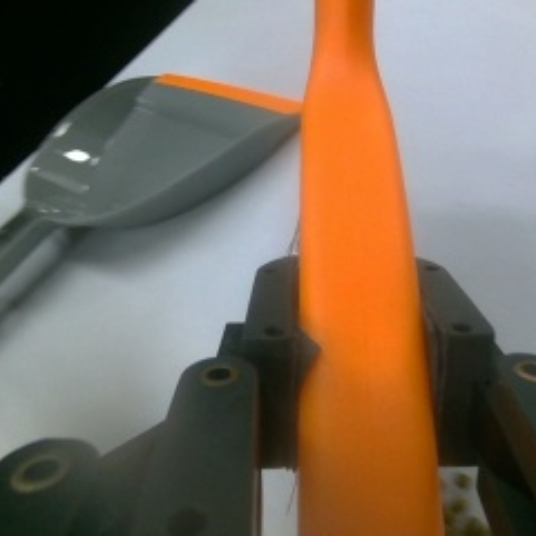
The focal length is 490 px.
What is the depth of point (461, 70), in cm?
25.1
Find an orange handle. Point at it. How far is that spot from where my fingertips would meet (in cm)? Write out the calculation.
Where the fingertips would meet: pixel (341, 304), depth ≈ 11.2 cm
Orange handle: pixel (367, 461), depth ≈ 7.1 cm
Ahead = object depth − fingertip depth = 7.1 − 11.2 = -4.1 cm
Right of the fingertips ≈ 0.1 cm
Down from the fingertips ≈ 2.0 cm
Straight-line distance = √(ahead² + right² + down²) = √((-4.1)² + 0.1² + 2.0²) = 4.6 cm
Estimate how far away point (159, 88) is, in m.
0.372
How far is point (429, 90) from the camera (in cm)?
25.2
